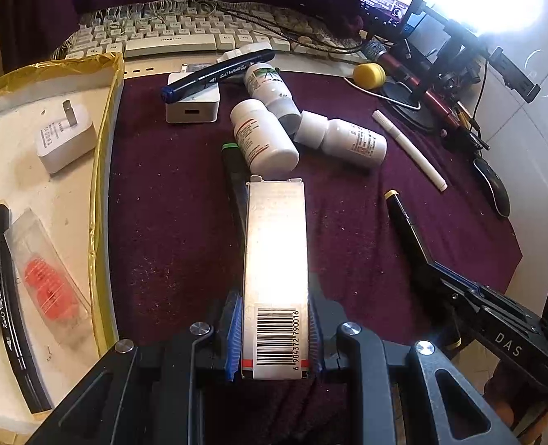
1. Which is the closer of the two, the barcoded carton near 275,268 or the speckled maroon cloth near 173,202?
The barcoded carton
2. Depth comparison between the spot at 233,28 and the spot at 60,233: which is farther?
The spot at 233,28
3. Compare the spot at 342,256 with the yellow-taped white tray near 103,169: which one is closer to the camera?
The yellow-taped white tray near 103,169
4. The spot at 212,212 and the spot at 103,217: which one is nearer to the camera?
The spot at 103,217
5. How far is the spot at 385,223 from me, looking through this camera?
20.0 cm
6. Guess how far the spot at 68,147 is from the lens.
12.7 cm
